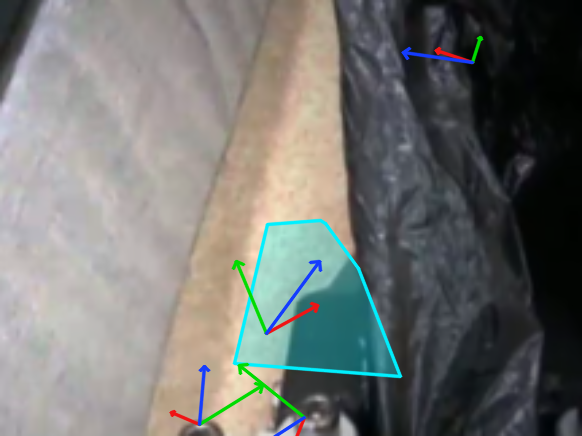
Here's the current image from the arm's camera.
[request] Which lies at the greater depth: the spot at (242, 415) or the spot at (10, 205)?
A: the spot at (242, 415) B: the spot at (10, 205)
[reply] A
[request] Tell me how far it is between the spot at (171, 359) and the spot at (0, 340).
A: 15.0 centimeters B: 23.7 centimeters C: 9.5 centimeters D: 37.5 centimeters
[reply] A
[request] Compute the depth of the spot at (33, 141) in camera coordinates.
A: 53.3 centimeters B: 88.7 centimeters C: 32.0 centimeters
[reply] C
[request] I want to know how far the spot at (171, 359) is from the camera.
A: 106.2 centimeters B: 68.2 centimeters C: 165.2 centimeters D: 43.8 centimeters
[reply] D
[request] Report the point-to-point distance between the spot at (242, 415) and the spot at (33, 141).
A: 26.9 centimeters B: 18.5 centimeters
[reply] B
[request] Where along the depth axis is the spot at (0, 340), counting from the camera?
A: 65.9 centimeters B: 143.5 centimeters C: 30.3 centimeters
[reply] C
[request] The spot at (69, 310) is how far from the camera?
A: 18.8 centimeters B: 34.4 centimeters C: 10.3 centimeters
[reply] B
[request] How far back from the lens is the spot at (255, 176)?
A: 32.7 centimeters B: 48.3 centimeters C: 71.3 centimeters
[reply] B
